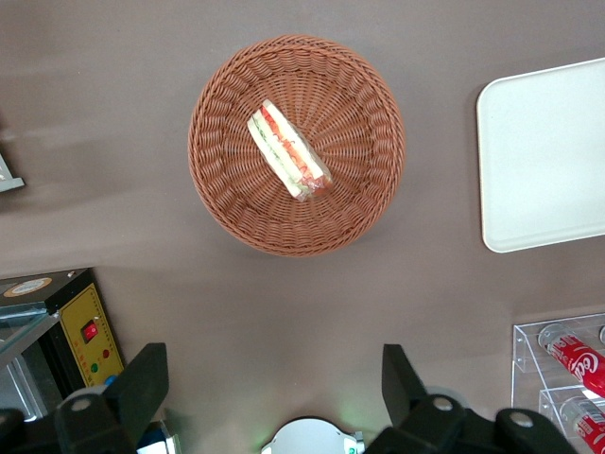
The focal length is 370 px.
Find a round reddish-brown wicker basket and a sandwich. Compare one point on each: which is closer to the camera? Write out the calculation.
Round reddish-brown wicker basket: pixel (227, 199), depth ≈ 53.9 cm
Sandwich: pixel (288, 151), depth ≈ 45.1 cm
Comparison: 45.1 < 53.9
Answer: sandwich
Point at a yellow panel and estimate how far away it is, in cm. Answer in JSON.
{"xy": [90, 336], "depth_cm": 56.7}
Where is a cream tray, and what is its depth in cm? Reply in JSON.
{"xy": [544, 156], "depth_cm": 55.0}
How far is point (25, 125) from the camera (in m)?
0.533
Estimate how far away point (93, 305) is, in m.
0.582
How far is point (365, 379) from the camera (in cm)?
67.6
